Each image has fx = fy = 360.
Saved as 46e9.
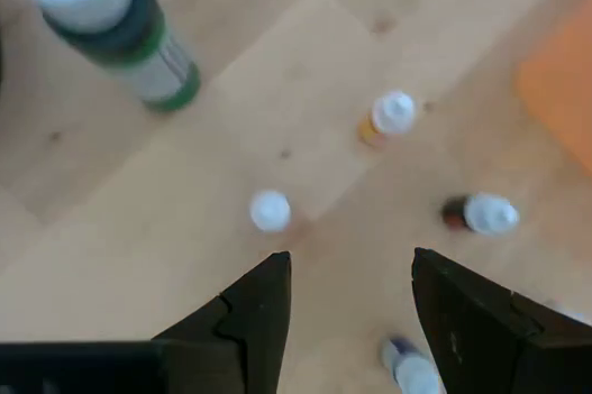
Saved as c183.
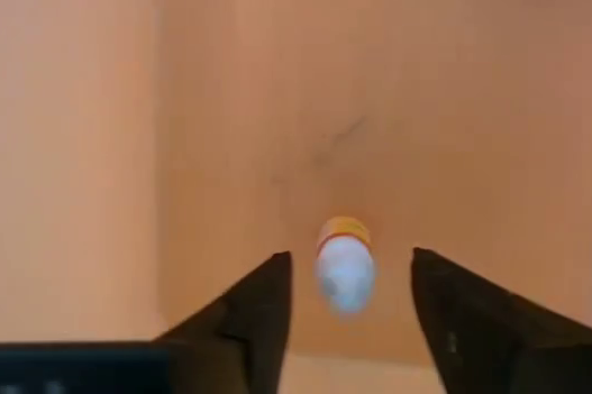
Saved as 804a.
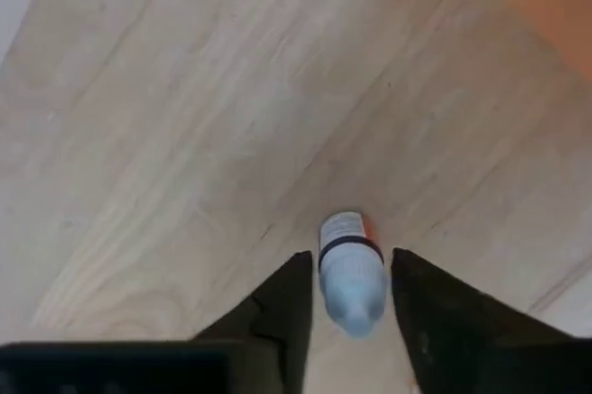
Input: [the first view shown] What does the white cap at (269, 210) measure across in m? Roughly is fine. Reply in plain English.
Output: I'd estimate 0.02 m.
